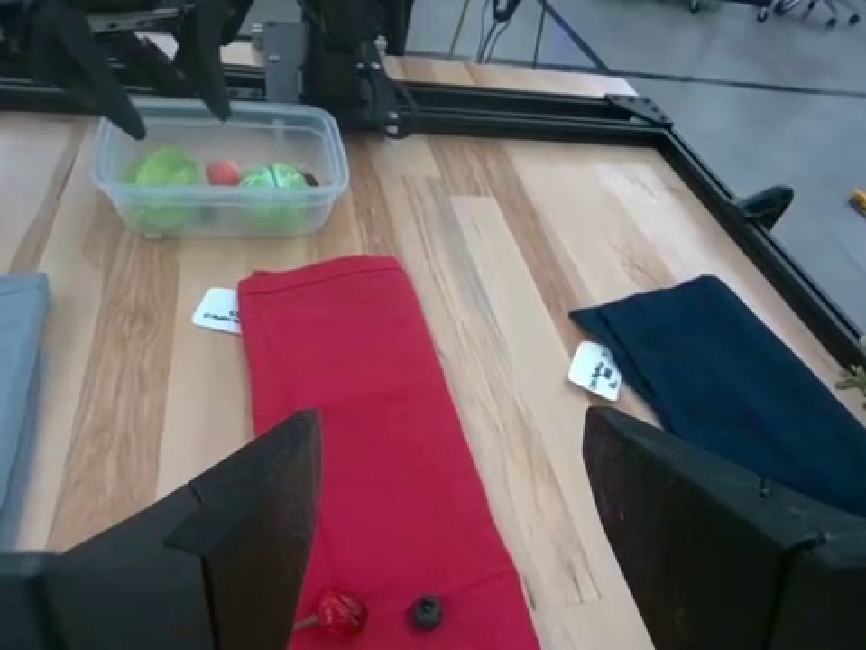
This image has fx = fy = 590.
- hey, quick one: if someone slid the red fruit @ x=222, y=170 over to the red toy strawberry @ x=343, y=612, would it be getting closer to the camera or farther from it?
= closer
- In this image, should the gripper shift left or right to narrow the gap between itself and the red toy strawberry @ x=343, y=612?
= left
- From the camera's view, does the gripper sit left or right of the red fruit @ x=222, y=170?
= right
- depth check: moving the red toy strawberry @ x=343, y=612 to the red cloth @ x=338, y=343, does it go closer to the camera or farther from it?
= farther
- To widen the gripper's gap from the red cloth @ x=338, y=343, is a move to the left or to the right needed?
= right
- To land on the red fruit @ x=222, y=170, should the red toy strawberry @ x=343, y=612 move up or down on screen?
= up
